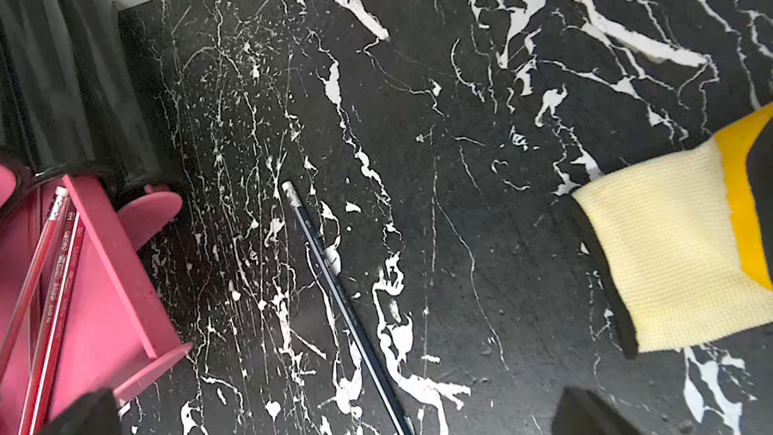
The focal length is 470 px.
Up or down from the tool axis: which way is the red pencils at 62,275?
down
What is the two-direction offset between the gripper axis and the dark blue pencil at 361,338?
right by 1.2 cm, down by 13.5 cm
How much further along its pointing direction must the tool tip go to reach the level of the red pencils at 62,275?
18.1 cm
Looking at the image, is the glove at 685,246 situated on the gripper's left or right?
right
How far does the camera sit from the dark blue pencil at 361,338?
28.4 cm
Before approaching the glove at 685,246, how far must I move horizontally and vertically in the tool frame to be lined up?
right by 15.4 cm, down by 4.1 cm
